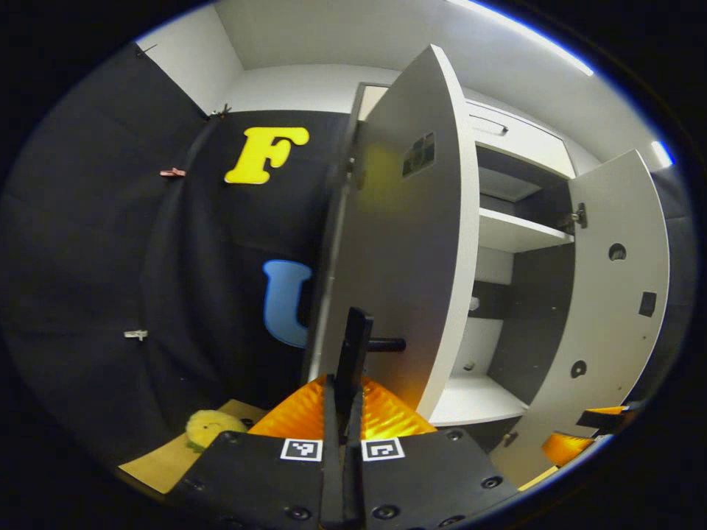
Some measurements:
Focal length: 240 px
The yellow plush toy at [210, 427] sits 401 millimetres from the camera.
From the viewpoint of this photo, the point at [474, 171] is 112 millimetres away.
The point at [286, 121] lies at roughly 760 millimetres from the camera.
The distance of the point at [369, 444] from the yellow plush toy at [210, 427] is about 672 millimetres.
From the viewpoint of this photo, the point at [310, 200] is 738 millimetres away.
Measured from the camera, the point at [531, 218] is 510 millimetres away.
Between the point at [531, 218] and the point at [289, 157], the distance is 815 millimetres.
